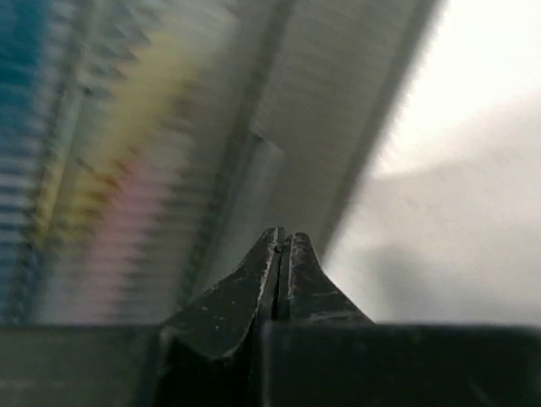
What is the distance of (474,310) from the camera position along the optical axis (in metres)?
0.15

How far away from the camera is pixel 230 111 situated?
0.16 m

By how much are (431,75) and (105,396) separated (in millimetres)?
160

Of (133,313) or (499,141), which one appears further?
(133,313)

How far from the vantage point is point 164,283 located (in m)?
0.18

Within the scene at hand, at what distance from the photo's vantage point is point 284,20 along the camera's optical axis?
0.16m

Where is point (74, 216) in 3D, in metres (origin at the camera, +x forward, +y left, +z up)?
(0.159, 0.060, -0.004)

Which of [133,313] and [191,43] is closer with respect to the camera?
[191,43]

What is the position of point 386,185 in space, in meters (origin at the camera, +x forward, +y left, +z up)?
(0.180, -0.042, 0.007)

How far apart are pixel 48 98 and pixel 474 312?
13.6 centimetres

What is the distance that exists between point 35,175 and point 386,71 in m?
0.12

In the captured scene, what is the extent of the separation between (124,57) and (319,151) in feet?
0.24

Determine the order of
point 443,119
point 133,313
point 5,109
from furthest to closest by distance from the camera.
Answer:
point 133,313 > point 443,119 > point 5,109

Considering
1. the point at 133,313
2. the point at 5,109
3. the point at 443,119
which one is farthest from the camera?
the point at 133,313

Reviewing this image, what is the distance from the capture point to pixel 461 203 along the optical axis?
0.509 feet

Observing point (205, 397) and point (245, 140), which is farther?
point (245, 140)

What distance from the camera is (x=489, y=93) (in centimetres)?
15.0

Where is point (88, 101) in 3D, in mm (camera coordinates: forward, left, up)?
(145, 51, 29)

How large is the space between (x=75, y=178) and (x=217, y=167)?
0.144 ft

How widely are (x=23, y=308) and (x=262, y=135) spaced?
93mm

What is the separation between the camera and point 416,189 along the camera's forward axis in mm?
169

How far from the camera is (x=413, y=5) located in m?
0.17

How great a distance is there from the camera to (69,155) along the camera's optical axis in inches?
5.90
